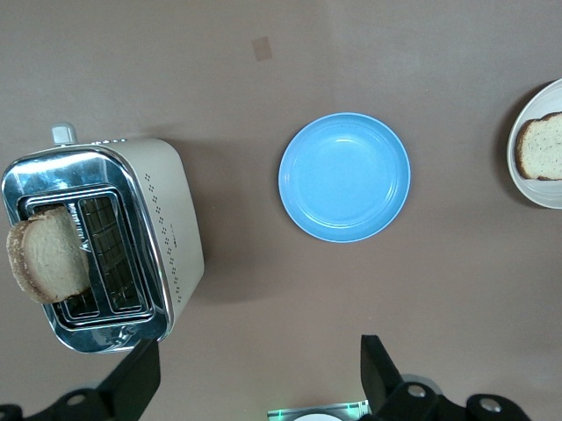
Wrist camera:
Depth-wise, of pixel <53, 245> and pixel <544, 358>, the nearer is pixel <53, 245>.
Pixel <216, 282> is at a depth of 58.9 cm.
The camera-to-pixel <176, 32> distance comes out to 48.7 cm.
